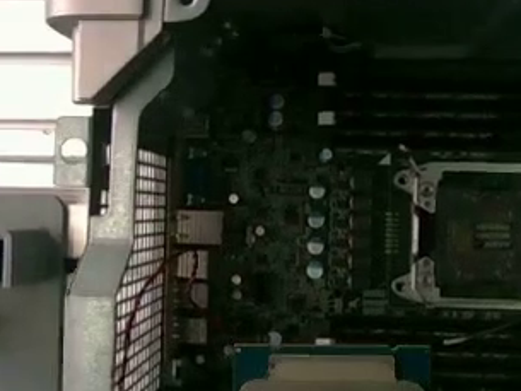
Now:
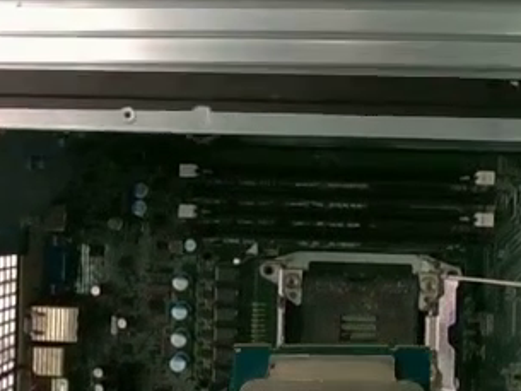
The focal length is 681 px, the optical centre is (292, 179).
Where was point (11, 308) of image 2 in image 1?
[162, 207]
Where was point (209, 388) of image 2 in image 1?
[343, 297]
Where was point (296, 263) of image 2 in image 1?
[430, 173]
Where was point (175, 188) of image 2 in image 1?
[308, 101]
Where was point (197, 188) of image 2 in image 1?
[333, 99]
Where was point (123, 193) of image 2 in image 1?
[257, 107]
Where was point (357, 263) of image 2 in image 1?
[491, 173]
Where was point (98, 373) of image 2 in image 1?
[236, 279]
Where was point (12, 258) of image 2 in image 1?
[163, 159]
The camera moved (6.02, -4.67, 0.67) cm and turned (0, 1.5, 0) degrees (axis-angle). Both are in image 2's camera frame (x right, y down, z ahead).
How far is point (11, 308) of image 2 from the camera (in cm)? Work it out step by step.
Same point in image 1: (162, 207)
Lens distortion: small
With the camera's turn undone = (162, 207) rotated by (0, -1.5, 0) degrees = (143, 207)
Shift in x = 143 − 11 = 132 px
Pixels from centre = 143 − 292 = -149 px
Depth = (focal length × move right − pixels from centre × move ahead) / shift = (681 × 6.02 − (-149) × 0.67) / 132 = (4099.62 − (-99.83)) / 132 = 4199.45 / 132 = 31.8 cm
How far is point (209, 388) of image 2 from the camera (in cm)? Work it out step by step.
Same point in image 1: (343, 297)
Lens distortion: small
With the camera's turn undone = (343, 297) rotated by (0, -1.5, 0) degrees = (325, 297)
Shift in x = 325 − 209 = 116 px
Pixels from centre = 325 − 292 = 33 px
Depth = (focal length × move right − pixels from centre × move ahead) / shift = (681 × 6.02 − 33 × 0.67) / 116 = (4099.62 − 22.11) / 116 = 4077.51 / 116 = 35.2 cm
